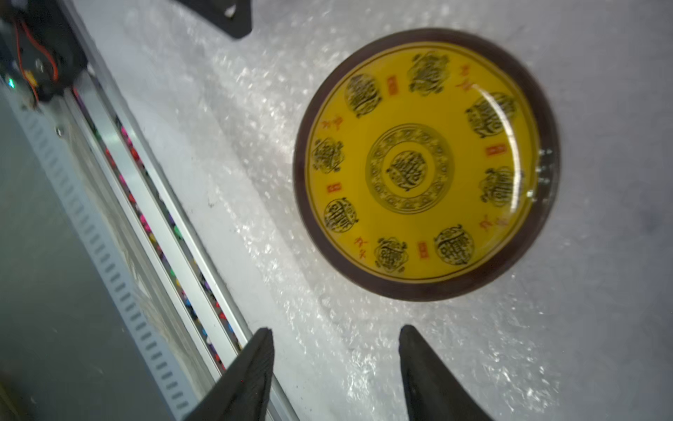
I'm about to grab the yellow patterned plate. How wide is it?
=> 0.168m
